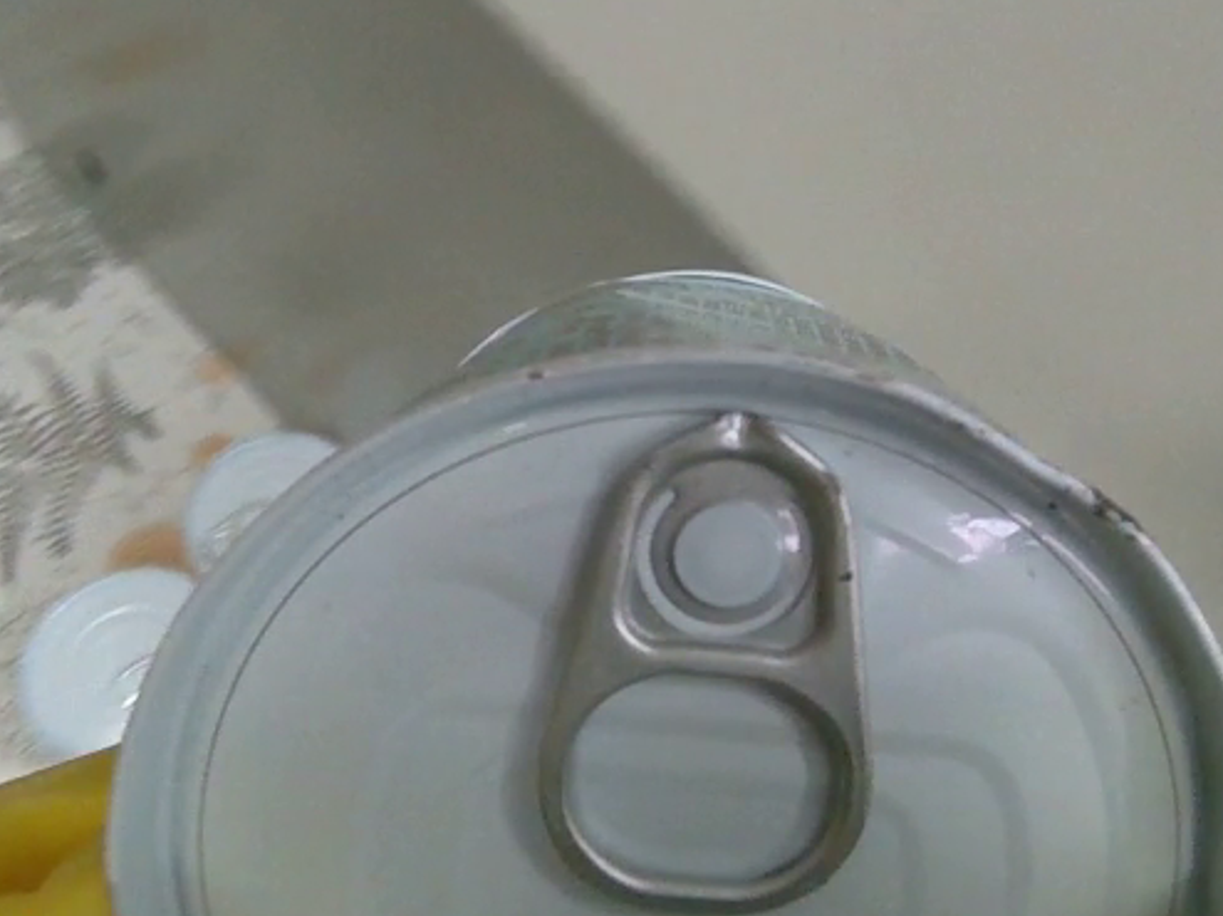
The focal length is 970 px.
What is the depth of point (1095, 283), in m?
0.180
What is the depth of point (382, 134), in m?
0.216
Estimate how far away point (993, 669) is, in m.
0.062
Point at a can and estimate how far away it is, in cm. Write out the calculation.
Position in the image: (691, 654)
Edges: (172, 630), (1206, 630)
Size in pixels = 1206 - 172 = 1034 px
Real size ≈ 6.5 cm
Depth = focal length · real size / size in pixels = 970 · 6.5 / 1034 = 6.1 cm
